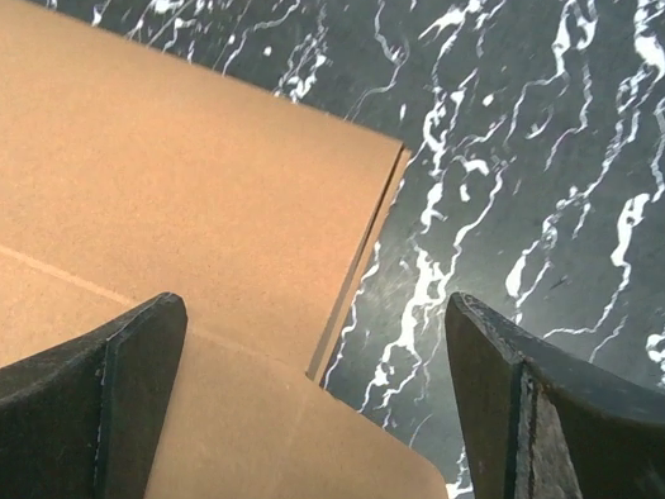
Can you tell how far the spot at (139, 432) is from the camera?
11.7 centimeters.

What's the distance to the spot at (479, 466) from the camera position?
11.8 centimeters.

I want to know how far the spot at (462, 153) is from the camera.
36.7 centimeters.

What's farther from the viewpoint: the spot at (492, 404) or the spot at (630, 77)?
The spot at (630, 77).

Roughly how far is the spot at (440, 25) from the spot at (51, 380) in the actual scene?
36.4 centimeters.

